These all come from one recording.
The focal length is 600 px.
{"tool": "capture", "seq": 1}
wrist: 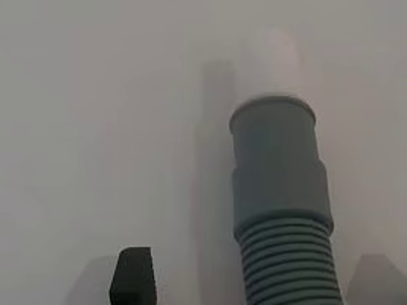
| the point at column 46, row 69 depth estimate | 23 centimetres. |
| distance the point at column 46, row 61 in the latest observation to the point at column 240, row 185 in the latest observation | 10 centimetres. |
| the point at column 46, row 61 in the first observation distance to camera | 23 centimetres. |
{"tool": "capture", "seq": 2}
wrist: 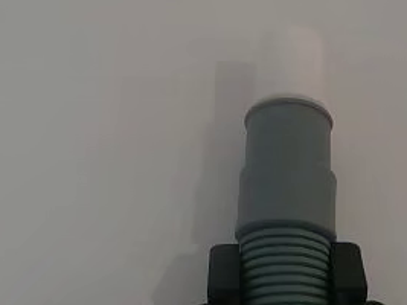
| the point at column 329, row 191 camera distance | 17 centimetres. |
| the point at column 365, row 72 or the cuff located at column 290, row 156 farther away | The point at column 365, row 72. |
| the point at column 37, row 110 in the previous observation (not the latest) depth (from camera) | 22 centimetres. |
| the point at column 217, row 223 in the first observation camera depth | 19 centimetres. |
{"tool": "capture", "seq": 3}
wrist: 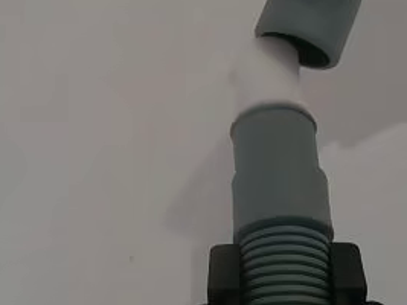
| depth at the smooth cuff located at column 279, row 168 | 16 centimetres. |
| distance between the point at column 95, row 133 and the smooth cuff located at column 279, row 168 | 19 centimetres. |
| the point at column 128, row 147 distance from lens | 32 centimetres. |
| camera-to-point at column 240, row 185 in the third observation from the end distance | 17 centimetres. |
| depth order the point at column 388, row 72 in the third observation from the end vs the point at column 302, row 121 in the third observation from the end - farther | The point at column 388, row 72 in the third observation from the end. |
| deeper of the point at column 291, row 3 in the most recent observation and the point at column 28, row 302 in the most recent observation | The point at column 28, row 302 in the most recent observation. |
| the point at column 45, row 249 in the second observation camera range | 19 centimetres. |
